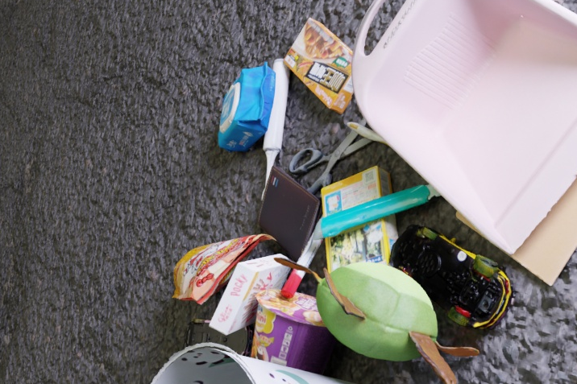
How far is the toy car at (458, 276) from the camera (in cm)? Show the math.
Edges: (392, 248), (507, 309)
Real size across the view ≈ 13.6 cm
Apparent size = √((507 - 392)² + (309 - 248)²) = 130 px
Focal length ≈ 740 px
Depth = focal length × real size / apparent size = 740 × 13.6 / 130 = 77.4 cm
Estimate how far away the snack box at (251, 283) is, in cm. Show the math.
Edges: (269, 255), (227, 335)
Real size across the view ≈ 11.2 cm
Apparent size = √((269 - 227)² + (335 - 255)²) = 90 px
Depth = focal length × real size / apparent size = 740 × 11.2 / 90 = 92.1 cm
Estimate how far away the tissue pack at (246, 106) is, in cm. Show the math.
Edges: (254, 67), (239, 152)
Real size across the view ≈ 12.6 cm
Apparent size = √((254 - 239)² + (152 - 67)²) = 86 px
Depth = focal length × real size / apparent size = 740 × 12.6 / 86 = 108.4 cm
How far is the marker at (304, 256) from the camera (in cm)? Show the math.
Edges: (322, 220), (281, 296)
Real size across the view ≈ 10.7 cm
Apparent size = √((322 - 281)² + (296 - 220)²) = 86 px
Depth = focal length × real size / apparent size = 740 × 10.7 / 86 = 92.1 cm
